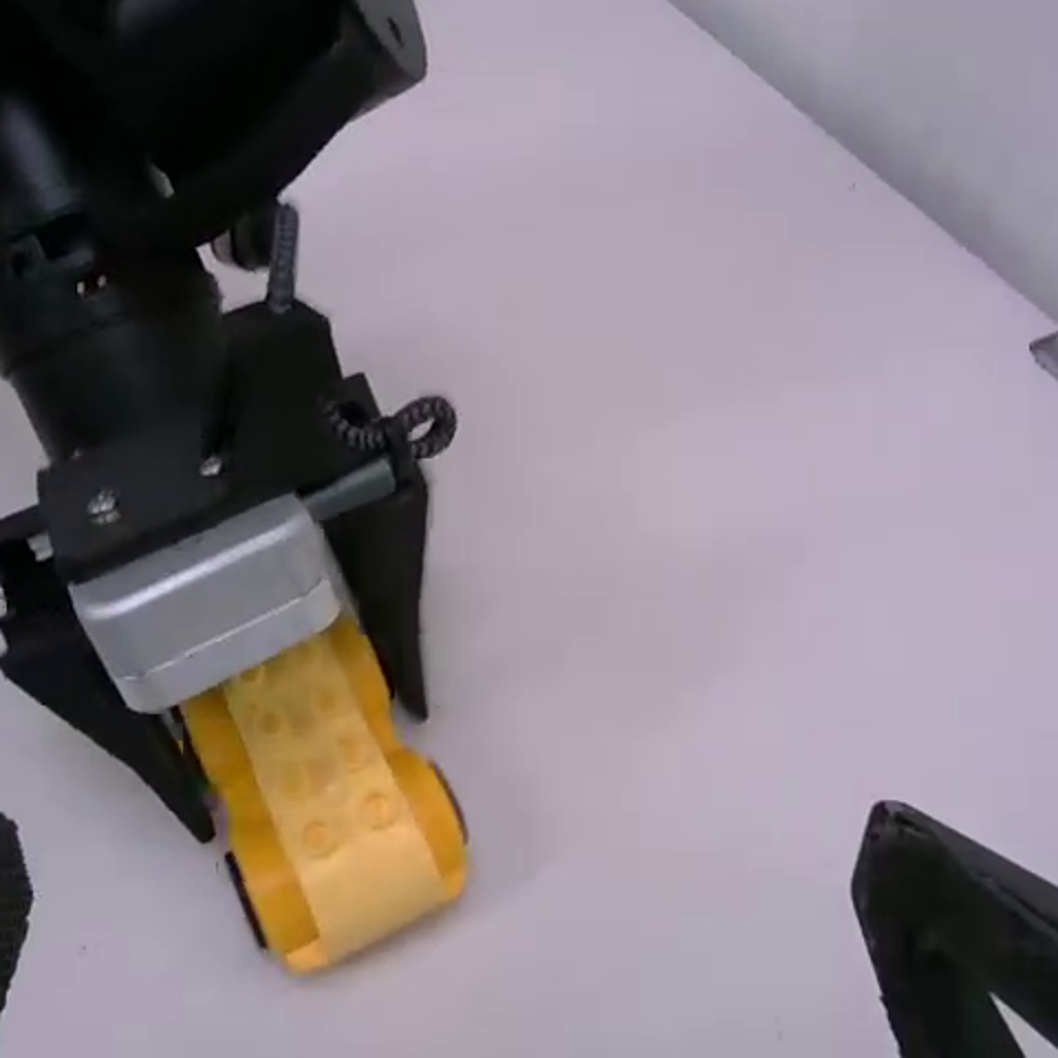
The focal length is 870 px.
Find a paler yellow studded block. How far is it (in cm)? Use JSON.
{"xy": [344, 821], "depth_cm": 21.2}
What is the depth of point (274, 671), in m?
0.231
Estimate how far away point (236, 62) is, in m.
0.169
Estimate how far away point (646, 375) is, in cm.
35.9
